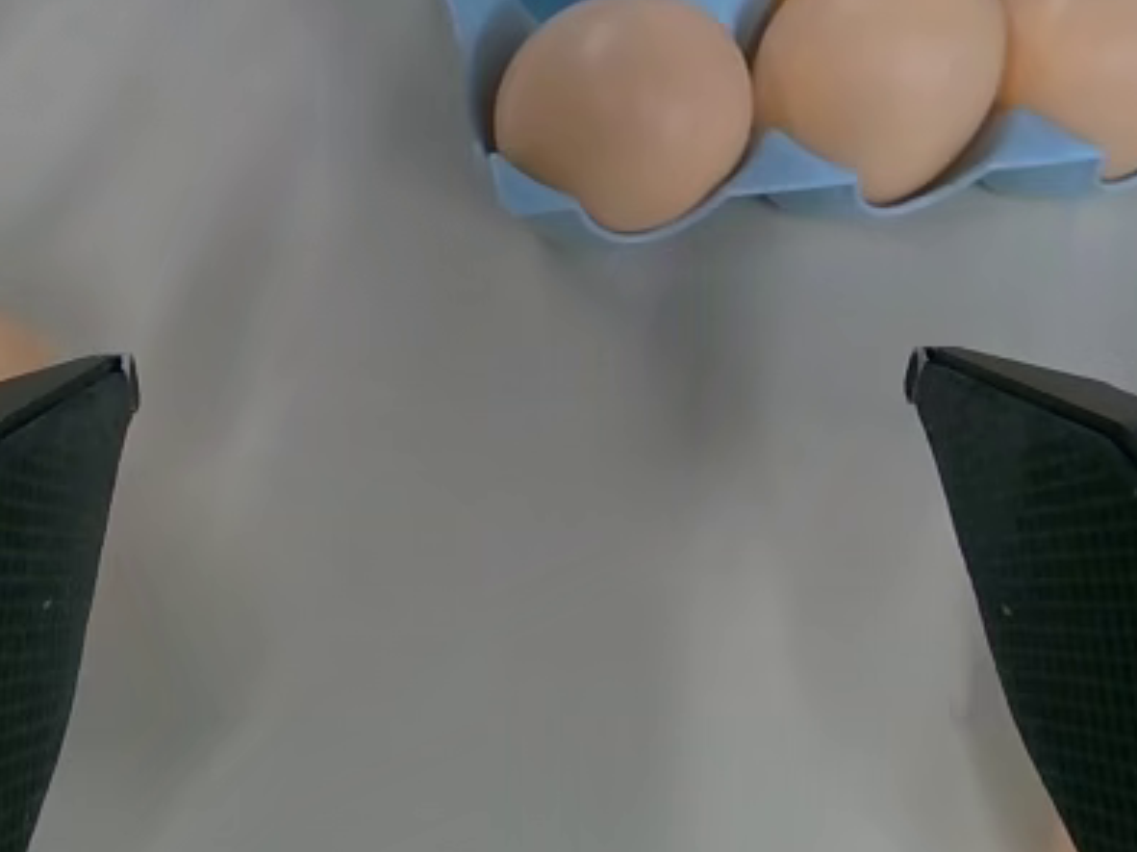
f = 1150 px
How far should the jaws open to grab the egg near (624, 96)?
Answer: Somewhere near 43 mm.
